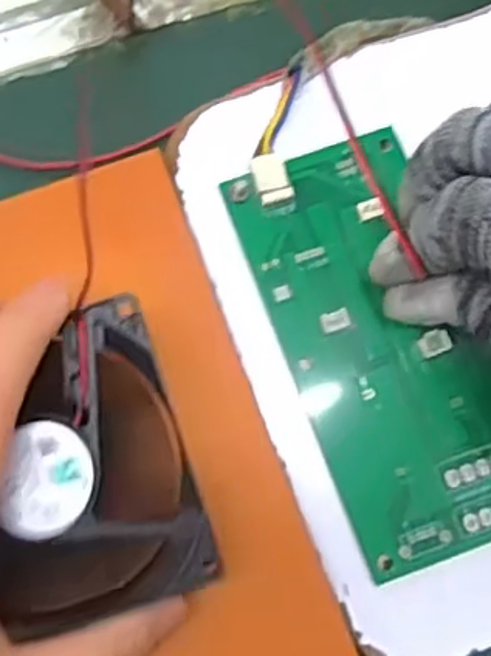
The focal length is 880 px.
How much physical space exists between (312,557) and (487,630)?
0.180ft

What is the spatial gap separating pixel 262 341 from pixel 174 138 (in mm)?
78

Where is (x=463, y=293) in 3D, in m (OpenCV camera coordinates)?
(0.065, -0.011, 0.273)

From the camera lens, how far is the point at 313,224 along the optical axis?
301 mm

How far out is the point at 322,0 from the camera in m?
0.347

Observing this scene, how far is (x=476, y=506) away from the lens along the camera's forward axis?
288 millimetres

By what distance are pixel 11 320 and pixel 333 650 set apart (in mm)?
133

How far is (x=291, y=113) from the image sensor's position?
12.11 inches

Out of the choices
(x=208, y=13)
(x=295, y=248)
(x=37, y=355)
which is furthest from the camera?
(x=208, y=13)

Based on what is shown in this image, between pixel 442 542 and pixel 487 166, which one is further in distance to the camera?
pixel 442 542

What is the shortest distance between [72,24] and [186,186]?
8.9 centimetres

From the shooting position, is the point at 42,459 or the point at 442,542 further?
the point at 442,542

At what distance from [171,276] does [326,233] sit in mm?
54

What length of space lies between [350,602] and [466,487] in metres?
0.050

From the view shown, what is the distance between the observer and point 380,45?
32.0cm

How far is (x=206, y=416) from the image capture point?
0.941ft

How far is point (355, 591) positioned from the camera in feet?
0.926

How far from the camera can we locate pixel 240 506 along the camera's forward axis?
0.280 meters

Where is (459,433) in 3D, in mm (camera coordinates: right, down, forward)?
(66, 32, 291)

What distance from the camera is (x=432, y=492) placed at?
0.941 ft

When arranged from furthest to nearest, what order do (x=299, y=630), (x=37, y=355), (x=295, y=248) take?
1. (x=295, y=248)
2. (x=299, y=630)
3. (x=37, y=355)

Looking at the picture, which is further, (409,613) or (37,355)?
(409,613)

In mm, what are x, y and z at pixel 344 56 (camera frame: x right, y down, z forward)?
(36, -98, 315)
